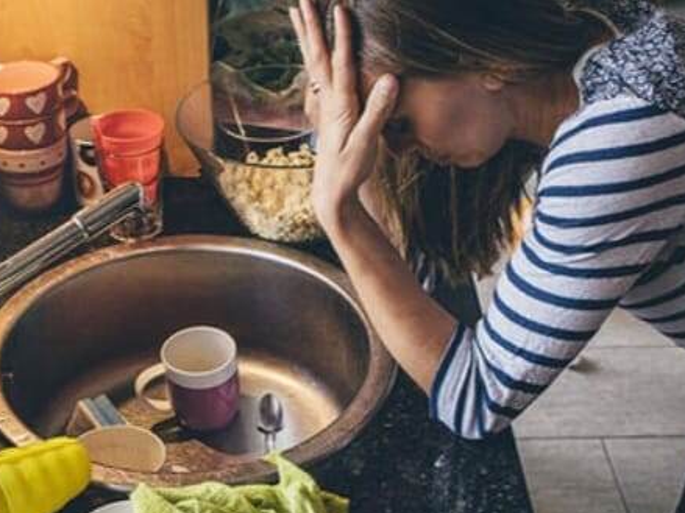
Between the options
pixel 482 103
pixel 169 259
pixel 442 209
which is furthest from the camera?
pixel 169 259

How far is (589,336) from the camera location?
1025mm

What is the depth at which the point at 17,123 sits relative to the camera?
1527 mm

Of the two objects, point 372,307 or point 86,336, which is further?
point 86,336

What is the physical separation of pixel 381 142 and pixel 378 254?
0.32 feet

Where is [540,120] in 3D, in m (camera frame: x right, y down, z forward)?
(0.17, -0.11, 1.11)

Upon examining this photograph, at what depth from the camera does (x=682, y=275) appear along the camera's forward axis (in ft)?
3.53

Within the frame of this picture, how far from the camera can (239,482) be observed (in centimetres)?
115

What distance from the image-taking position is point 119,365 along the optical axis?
1.57 metres

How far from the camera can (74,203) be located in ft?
5.24

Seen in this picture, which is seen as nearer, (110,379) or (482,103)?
(482,103)

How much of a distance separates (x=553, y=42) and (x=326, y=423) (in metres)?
0.60

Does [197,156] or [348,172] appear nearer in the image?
[348,172]

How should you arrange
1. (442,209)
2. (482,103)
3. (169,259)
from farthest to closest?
(169,259) > (442,209) > (482,103)

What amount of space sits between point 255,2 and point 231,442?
743 millimetres

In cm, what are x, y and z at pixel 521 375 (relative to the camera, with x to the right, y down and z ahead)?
(14, 9, 105)

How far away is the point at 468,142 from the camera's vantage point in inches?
43.3

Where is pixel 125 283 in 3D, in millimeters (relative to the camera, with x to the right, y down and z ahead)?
(-250, 31, 1536)

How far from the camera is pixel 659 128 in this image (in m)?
0.95

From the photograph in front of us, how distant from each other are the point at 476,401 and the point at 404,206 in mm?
266

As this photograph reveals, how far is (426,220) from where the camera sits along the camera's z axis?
1.31 metres

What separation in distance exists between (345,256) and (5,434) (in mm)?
349

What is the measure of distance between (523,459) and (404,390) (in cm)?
120
